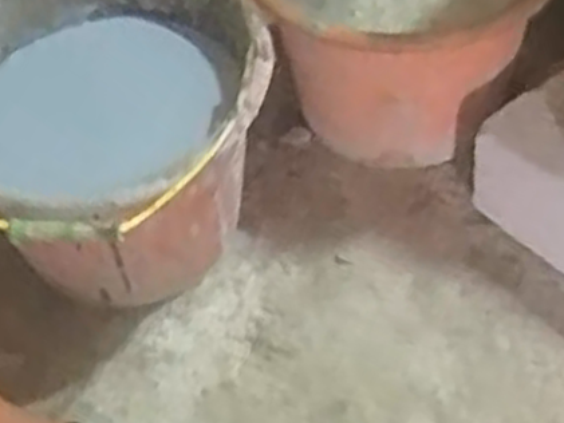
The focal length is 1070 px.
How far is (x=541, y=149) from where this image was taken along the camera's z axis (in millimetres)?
846

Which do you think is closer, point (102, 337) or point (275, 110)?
point (102, 337)

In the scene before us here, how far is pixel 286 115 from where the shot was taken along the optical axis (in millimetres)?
1024

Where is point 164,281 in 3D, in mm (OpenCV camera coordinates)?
(-96, 57, 890)

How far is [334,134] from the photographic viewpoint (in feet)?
3.204

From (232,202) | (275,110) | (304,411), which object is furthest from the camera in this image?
(275,110)

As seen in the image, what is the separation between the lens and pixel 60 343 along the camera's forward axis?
3.001 ft

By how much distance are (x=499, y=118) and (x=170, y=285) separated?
304 mm

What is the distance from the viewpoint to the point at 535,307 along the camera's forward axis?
870mm

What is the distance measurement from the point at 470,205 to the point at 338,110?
14.5 cm

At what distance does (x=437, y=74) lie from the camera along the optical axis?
869mm

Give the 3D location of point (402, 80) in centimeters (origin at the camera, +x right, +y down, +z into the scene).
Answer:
(9.9, -10.7, 86.8)

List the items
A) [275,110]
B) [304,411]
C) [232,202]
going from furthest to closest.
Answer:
[275,110]
[232,202]
[304,411]

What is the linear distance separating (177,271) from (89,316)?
0.092 meters

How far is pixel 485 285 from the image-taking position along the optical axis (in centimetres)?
88.5

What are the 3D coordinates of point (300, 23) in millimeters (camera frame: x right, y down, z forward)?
(15, -152, 858)

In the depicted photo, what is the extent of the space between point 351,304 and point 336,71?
193 millimetres

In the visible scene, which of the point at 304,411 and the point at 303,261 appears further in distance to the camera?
the point at 303,261

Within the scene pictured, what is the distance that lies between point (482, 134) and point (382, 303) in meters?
0.161

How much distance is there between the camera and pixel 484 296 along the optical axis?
0.876m

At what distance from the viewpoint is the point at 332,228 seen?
0.954 metres

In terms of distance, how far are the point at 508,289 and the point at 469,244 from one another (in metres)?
0.062
